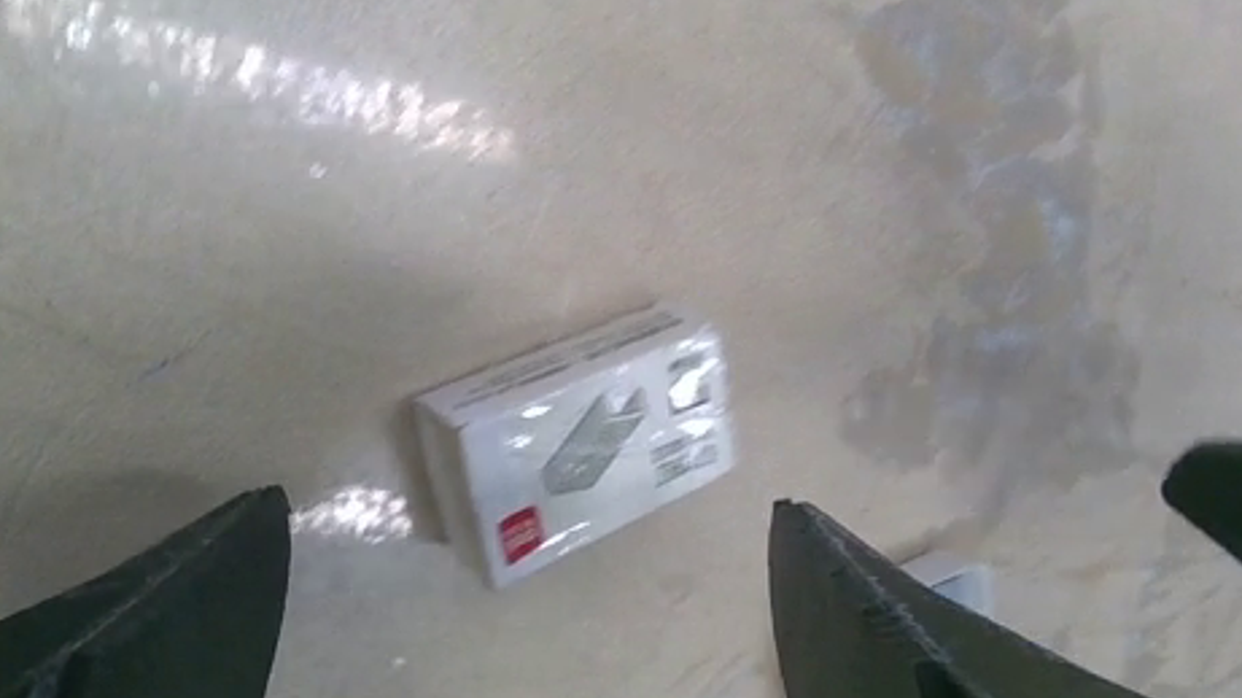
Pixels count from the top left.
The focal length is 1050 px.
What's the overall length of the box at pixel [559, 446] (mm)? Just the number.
56
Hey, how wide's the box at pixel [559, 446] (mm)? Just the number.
35
